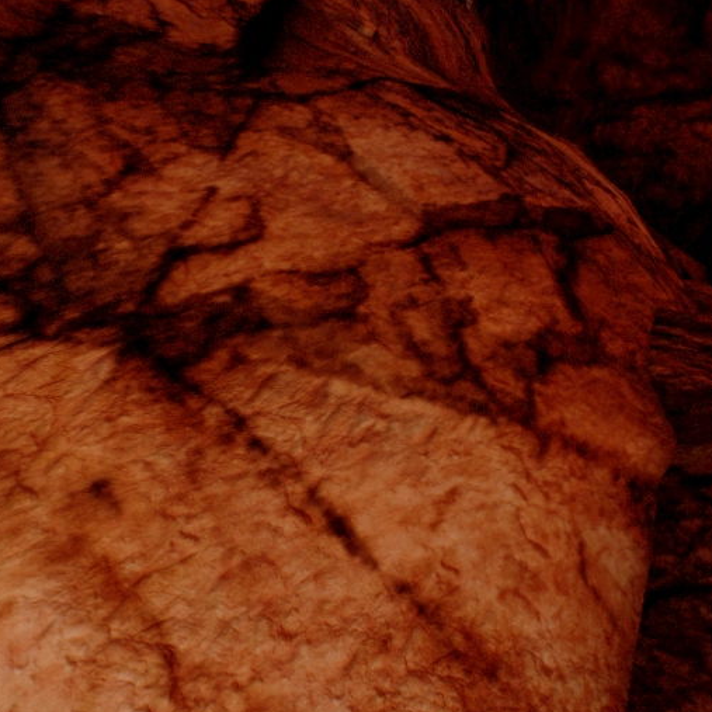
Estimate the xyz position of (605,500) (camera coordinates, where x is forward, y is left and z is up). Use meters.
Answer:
(2.01, -1.09, -0.63)

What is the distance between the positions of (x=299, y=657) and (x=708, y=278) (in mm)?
10276

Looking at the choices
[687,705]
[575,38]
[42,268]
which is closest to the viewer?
[687,705]

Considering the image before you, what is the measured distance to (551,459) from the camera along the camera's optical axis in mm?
1948

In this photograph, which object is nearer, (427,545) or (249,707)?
(249,707)

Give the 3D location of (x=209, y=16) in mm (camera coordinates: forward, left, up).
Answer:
(4045, 1368, 3187)

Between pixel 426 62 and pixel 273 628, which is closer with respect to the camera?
pixel 273 628

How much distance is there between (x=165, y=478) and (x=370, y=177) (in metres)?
2.17

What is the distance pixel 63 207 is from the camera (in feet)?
7.68

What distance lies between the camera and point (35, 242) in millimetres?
2194

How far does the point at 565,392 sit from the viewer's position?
2.16 m

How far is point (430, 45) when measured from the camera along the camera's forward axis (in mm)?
5988

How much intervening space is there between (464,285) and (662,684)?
182 cm

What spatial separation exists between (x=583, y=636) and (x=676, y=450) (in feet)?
3.51

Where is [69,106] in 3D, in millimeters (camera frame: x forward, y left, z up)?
(2823, 1861, 1627)

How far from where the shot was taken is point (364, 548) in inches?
64.5

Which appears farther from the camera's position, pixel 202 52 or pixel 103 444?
pixel 202 52

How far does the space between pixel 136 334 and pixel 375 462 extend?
1.18 meters

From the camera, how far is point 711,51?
8.04m

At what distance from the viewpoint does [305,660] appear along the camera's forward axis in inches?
58.0

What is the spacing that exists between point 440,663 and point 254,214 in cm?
225

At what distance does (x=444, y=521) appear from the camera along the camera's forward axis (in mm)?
1745

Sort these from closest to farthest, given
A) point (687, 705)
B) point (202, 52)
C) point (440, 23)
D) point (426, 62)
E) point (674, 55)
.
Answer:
point (687, 705) → point (202, 52) → point (426, 62) → point (440, 23) → point (674, 55)
